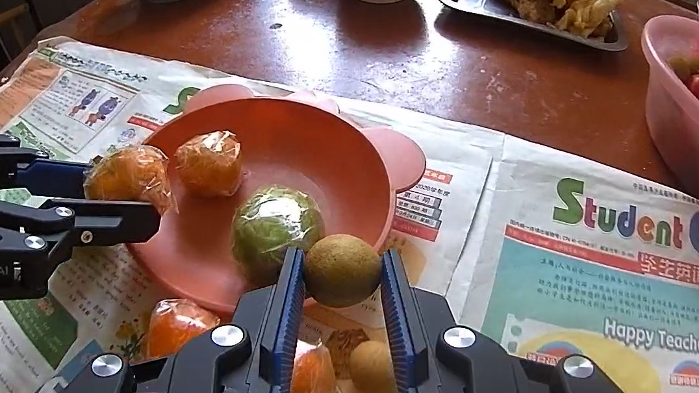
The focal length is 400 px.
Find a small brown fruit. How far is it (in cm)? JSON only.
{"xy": [342, 269], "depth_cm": 11.2}
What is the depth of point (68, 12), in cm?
87.2
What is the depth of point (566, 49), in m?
0.328
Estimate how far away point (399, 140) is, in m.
0.220
